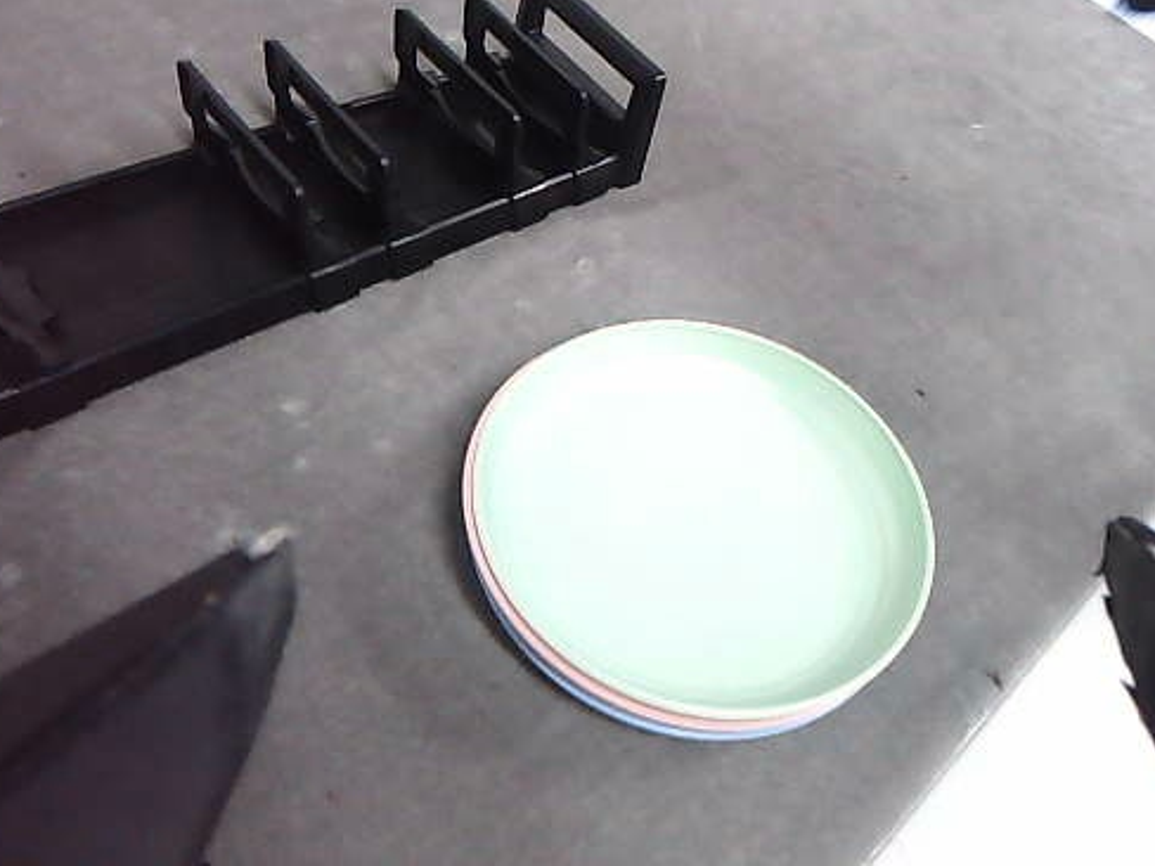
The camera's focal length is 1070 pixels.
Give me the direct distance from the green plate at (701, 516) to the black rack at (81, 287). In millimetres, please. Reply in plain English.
The black rack at (81, 287) lies at a distance from the green plate at (701, 516) of about 303 millimetres.
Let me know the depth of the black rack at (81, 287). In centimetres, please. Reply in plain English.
The distance between the lens and the black rack at (81, 287) is 49.6 centimetres.
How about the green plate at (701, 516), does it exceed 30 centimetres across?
no
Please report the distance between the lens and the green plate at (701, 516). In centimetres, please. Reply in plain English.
The camera sees the green plate at (701, 516) at a depth of 49.6 centimetres.
